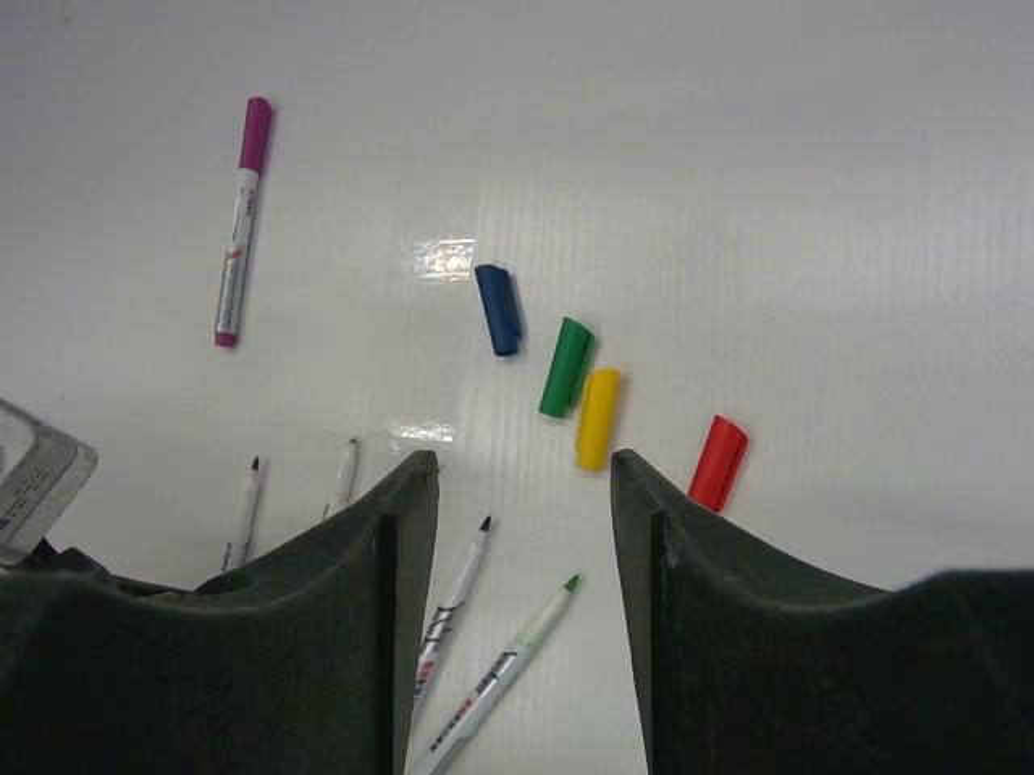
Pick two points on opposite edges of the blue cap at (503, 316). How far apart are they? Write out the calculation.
Real span ≈ 4.1 cm
Opposite edges: (491, 265), (513, 354)
Span in pixels = sqrt((513 - 491)^2 + (354 - 265)^2) = 92 px
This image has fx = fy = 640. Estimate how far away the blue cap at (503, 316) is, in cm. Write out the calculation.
Distance from the camera = focal length * real span / span in pixels = 640 * 4.1 / 92 = 28.5 cm
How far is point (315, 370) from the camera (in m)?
0.325
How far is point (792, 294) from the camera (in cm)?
24.1
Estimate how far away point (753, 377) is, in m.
0.243
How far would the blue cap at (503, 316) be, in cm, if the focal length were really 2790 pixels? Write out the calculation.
Distance from the camera = focal length * real span / span in pixels = 2790 * 4.1 / 92 = 124.3 cm
